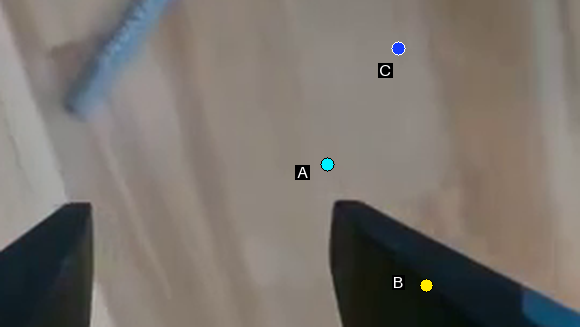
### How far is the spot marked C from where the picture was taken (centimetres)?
Approximately 24.2 centimeters

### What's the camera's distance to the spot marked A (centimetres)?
Approximately 25.2 centimeters

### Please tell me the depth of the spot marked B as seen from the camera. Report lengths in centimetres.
Approximately 8.2 centimeters

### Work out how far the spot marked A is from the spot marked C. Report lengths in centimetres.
Approximately 4.6 centimeters

